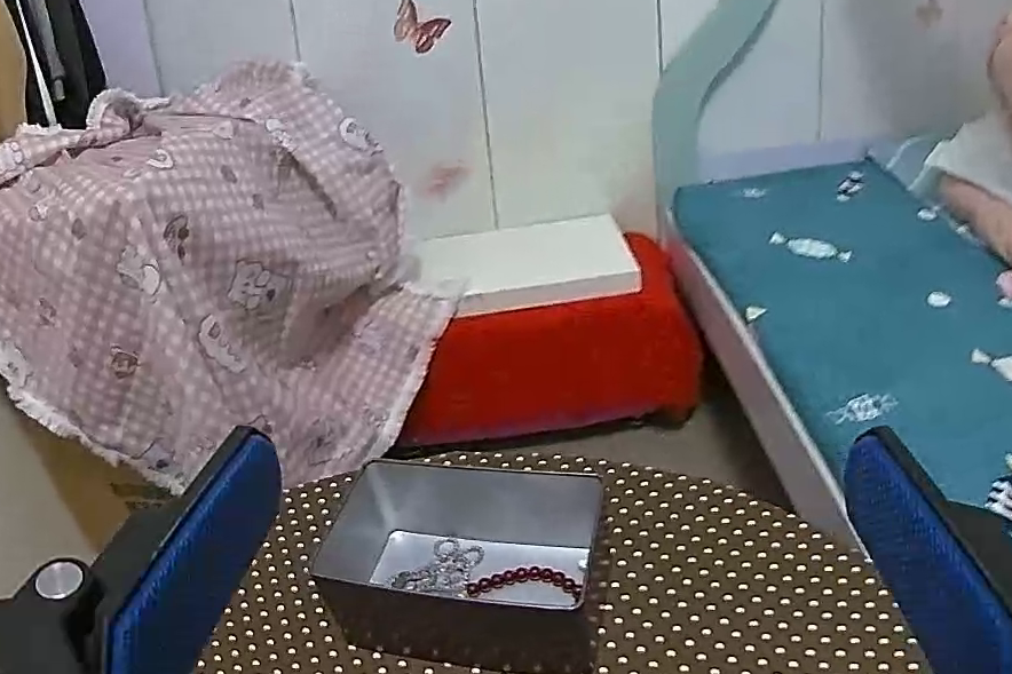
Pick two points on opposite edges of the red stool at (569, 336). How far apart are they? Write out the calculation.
Physical size ~ 51.6 cm
Opposite edges: (435, 349), (693, 325)
Size in pixels = sqrt((693 - 435)**2 + (349 - 325)**2) = 259 px
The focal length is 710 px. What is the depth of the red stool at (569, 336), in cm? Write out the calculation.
Distance = focal length * physical size / size in pixels = 710 * 51.6 / 259 = 141.5 cm
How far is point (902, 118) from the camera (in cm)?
164.7
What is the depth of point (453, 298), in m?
1.38
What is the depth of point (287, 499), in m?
0.46
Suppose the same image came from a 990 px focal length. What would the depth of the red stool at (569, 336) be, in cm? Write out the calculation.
Distance = focal length * physical size / size in pixels = 990 * 51.6 / 259 = 197.2 cm
